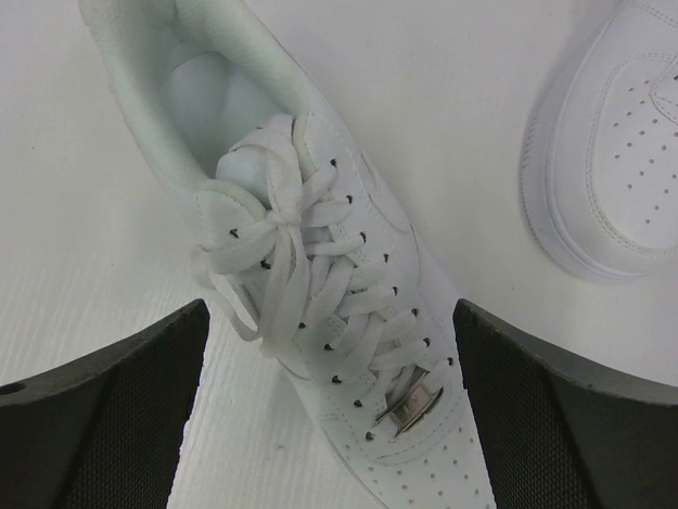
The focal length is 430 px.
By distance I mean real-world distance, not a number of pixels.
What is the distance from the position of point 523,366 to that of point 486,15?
26.0cm

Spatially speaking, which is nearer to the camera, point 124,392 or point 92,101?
point 124,392

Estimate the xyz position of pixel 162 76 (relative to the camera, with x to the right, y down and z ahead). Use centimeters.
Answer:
(-8.4, -8.5, 19.9)

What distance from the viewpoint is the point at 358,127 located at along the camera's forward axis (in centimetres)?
25.3

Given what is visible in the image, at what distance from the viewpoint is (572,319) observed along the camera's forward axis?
240 millimetres

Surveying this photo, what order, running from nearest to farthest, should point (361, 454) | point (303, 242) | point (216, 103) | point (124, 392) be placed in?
point (124, 392) < point (303, 242) < point (361, 454) < point (216, 103)

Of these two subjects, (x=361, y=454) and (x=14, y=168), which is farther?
(x=14, y=168)

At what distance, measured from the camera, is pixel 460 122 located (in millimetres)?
258

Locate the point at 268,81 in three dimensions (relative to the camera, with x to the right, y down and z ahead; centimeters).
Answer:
(-2.8, -7.0, 17.0)

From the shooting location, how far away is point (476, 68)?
0.265m

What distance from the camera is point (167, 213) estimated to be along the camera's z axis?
23.6 centimetres

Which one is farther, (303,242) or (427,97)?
(427,97)

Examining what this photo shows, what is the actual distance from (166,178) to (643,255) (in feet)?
0.711

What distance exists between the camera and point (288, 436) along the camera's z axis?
21.9 cm

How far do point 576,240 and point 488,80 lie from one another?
0.116 meters

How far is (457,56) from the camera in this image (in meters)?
0.266

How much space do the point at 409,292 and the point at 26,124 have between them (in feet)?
0.787

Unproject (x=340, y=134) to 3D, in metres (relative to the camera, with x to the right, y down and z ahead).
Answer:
(0.000, -0.041, 0.145)

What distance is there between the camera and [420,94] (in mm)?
259

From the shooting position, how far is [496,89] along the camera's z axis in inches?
10.38

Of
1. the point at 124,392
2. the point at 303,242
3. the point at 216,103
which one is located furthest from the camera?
the point at 216,103

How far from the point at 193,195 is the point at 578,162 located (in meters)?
0.189

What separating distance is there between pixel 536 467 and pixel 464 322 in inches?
2.05
